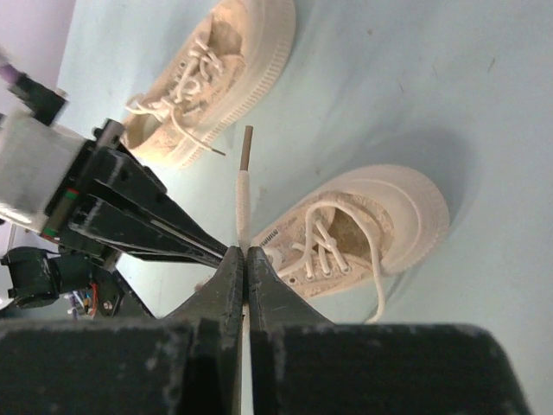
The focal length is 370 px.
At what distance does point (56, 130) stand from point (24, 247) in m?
0.463

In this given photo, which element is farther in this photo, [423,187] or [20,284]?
[20,284]

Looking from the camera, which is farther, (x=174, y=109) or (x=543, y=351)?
(x=174, y=109)

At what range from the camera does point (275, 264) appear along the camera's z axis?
1.090 feet

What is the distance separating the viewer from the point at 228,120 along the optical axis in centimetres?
42.4

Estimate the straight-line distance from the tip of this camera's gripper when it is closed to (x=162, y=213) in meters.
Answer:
0.108

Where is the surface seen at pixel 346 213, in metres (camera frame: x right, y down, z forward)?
(0.059, 0.005, 0.323)

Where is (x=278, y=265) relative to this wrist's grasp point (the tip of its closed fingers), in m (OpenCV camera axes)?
(0.014, 0.034, 0.182)

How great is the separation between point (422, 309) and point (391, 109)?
17.8cm

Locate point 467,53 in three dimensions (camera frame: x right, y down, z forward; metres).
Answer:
(0.149, -0.121, 0.302)

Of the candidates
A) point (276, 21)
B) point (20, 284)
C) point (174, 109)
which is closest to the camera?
point (276, 21)

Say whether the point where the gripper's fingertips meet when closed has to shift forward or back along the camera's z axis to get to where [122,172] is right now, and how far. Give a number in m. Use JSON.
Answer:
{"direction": "forward", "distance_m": 0.060}

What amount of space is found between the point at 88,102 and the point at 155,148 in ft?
0.909

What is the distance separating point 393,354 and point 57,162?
0.198 metres

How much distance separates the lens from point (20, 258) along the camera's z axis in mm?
511

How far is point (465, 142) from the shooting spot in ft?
1.008

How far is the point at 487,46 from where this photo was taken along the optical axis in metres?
0.294

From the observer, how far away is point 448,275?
32.1 cm

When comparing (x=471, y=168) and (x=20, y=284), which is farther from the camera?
(x=20, y=284)

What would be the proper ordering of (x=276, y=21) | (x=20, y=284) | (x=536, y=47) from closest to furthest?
(x=536, y=47) < (x=276, y=21) < (x=20, y=284)

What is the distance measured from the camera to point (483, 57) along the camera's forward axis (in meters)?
0.296

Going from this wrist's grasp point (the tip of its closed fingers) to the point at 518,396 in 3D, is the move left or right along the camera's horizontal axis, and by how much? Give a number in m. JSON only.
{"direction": "right", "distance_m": 0.033}

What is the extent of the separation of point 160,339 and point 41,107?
0.165 m

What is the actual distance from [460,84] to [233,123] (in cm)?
23.5

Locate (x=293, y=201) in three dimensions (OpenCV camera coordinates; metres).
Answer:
(0.017, -0.007, 0.397)

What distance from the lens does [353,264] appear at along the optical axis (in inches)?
12.33

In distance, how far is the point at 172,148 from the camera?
427 millimetres
